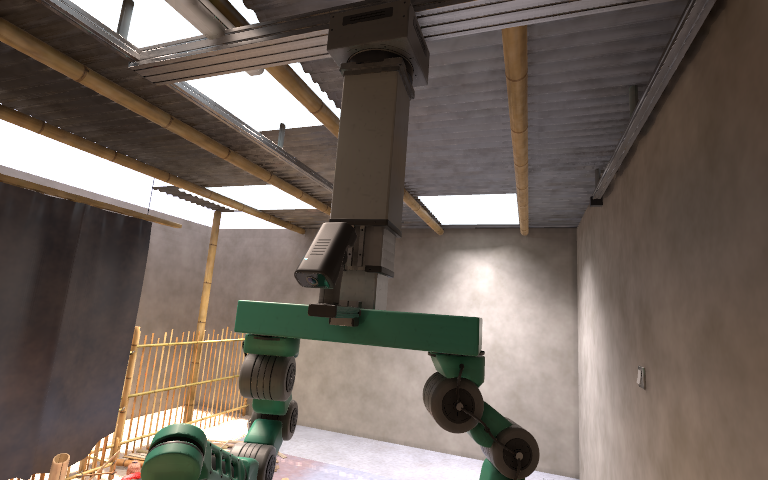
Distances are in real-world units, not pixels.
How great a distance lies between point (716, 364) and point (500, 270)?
3.25 meters

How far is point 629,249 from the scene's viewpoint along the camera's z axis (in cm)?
190.9

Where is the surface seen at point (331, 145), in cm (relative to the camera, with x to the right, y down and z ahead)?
(-32.3, -58.2, 246.7)

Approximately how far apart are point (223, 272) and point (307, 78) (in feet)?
14.10

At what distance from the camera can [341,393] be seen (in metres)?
4.58

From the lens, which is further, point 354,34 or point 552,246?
point 552,246

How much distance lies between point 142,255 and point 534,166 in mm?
2884

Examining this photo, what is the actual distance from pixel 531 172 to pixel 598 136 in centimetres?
57.7

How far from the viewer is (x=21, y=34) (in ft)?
4.97

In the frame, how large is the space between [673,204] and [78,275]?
3205mm

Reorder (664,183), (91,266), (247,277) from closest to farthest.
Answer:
(664,183)
(91,266)
(247,277)

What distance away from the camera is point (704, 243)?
1.09 meters

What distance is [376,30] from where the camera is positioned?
101.5 centimetres

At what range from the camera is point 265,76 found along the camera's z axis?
5.754 ft

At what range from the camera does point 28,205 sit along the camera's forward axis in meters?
2.34

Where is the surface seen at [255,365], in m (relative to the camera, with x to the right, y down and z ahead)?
(-0.320, 0.313, 0.998)

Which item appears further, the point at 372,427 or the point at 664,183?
the point at 372,427

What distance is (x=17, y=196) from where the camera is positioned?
2289 millimetres

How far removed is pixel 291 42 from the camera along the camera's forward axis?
1.21 meters

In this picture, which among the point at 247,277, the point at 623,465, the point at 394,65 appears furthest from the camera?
the point at 247,277

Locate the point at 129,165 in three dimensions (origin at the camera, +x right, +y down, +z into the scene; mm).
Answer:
(-1835, -537, 2886)

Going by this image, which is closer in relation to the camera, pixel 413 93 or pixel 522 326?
pixel 413 93

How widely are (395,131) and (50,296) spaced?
8.501 feet
